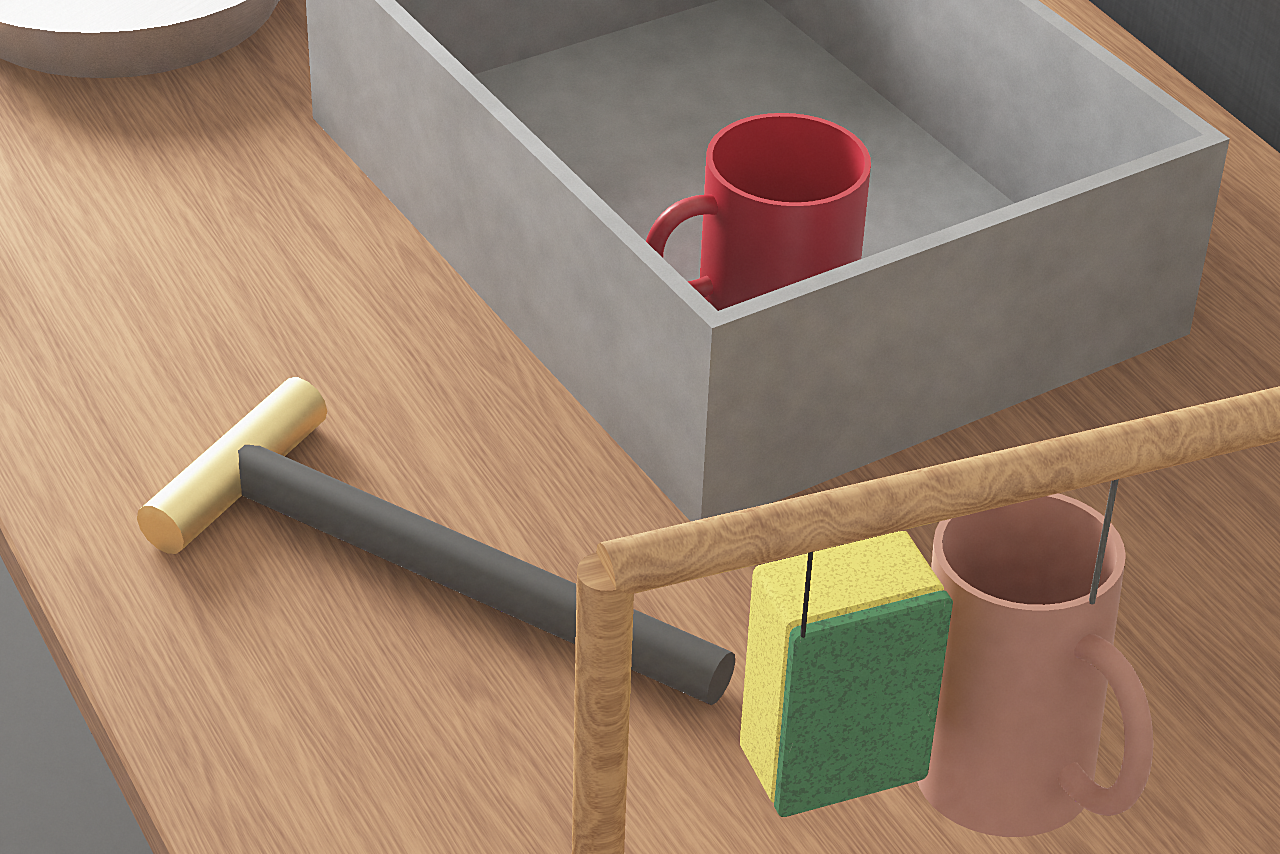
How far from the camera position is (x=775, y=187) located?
1.367 meters

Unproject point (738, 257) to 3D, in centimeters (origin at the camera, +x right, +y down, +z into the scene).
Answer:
(4.9, -8.4, 130.9)

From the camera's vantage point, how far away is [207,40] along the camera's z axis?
4.964ft

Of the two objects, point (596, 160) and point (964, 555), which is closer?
point (964, 555)

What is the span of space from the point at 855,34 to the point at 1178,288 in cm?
28.6

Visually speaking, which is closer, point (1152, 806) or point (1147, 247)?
point (1152, 806)

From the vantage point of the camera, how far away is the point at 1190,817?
1107mm

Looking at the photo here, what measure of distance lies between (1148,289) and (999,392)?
0.094 metres

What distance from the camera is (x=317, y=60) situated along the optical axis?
4.775 feet

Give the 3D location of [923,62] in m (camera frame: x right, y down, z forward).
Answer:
(0.157, -0.202, 1.472)

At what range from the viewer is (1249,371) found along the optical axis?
1.338 m

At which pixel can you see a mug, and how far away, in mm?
(770, 231), 1290 mm

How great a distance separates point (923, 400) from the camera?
1.270 metres

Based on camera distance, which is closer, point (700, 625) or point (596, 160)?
point (700, 625)

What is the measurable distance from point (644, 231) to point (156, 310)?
260mm

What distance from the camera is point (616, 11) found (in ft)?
5.105

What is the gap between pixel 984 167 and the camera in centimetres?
145.4

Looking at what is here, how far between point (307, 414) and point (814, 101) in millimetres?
403

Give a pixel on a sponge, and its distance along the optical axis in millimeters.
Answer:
(844, 672), 890 millimeters
